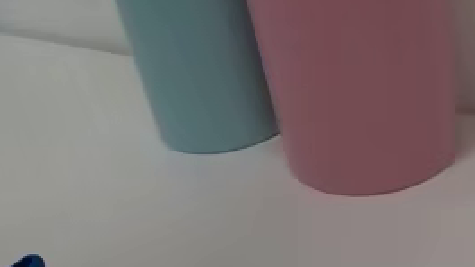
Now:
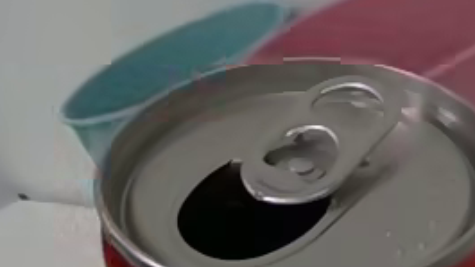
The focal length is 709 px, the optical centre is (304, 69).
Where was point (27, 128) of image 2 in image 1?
out of view
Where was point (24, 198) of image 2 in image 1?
out of view
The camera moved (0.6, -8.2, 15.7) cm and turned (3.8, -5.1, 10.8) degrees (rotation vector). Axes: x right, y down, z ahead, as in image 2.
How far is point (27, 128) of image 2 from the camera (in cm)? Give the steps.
In image 1: out of view, so can't triangulate
Estimated depth: about 83.2 cm
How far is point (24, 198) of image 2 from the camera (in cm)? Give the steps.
In image 1: out of view, so can't triangulate
Estimated depth: about 95.4 cm
